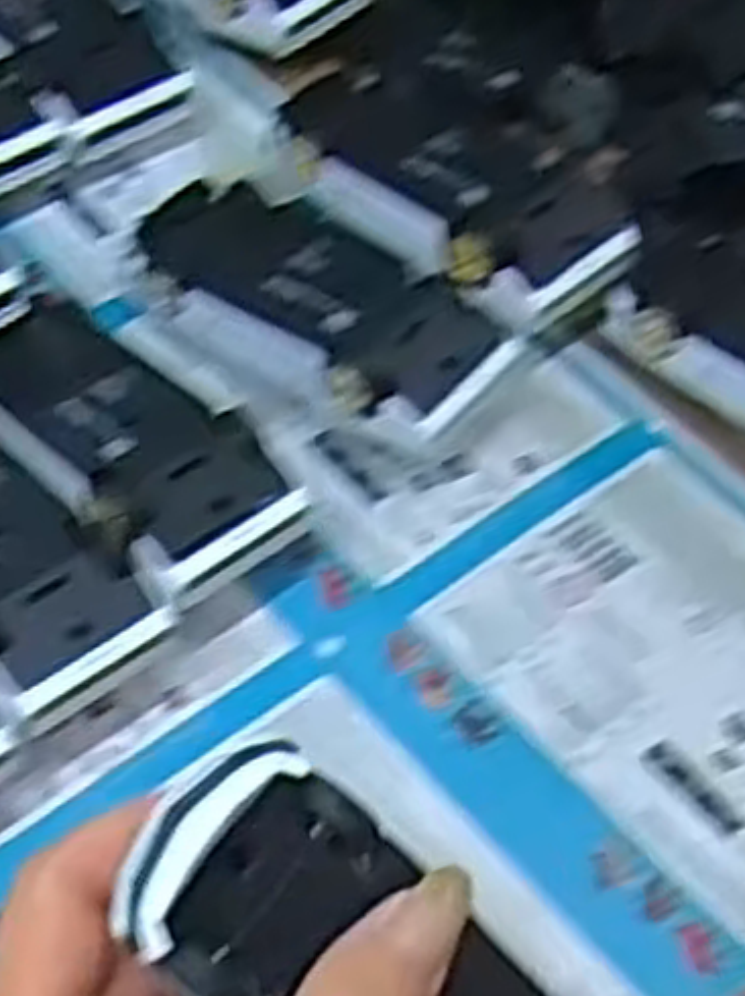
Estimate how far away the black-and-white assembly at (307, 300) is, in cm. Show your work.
Edge pixels: (146, 216), (475, 402)
Real size: about 12.1 cm
Apparent size = sqrt((475 - 146)^2 + (402 - 216)^2) = 378 px
Focal length: about 1530 px
Depth = focal length * real size / apparent size = 1530 * 12.1 / 378 = 49.0 cm
